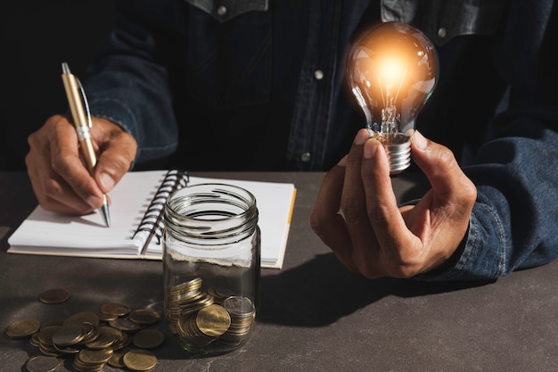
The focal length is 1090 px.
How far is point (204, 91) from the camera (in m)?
1.210
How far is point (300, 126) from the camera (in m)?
1.167
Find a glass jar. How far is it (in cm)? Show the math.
Location: (211, 266)
Endpoints: (209, 355), (211, 184)
Size in the image = sqrt((211 - 209)^2 + (355 - 184)^2) = 171 px
Physical size ≈ 12.1 cm
Depth = focal length * physical size / size in the image = 1090 * 12.1 / 171 = 77.1 cm
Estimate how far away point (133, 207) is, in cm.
93.1
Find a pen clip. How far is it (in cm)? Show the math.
Location: (81, 93)
Endpoints: (65, 62), (92, 126)
Size in the image = sqrt((92 - 65)^2 + (126 - 62)^2) = 69 px
Physical size ≈ 5.9 cm
Depth = focal length * physical size / size in the image = 1090 * 5.9 / 69 = 93.2 cm
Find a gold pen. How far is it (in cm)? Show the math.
Location: (82, 125)
Endpoints: (64, 62), (109, 225)
Size in the image = sqrt((109 - 64)^2 + (225 - 62)^2) = 169 px
Physical size ≈ 14.5 cm
Depth = focal length * physical size / size in the image = 1090 * 14.5 / 169 = 93.5 cm
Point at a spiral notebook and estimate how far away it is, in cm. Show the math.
Location: (146, 221)
Endpoints: (10, 237), (293, 205)
Size in the image = sqrt((293 - 10)^2 + (237 - 205)^2) = 285 px
Physical size ≈ 23.6 cm
Depth = focal length * physical size / size in the image = 1090 * 23.6 / 285 = 90.3 cm
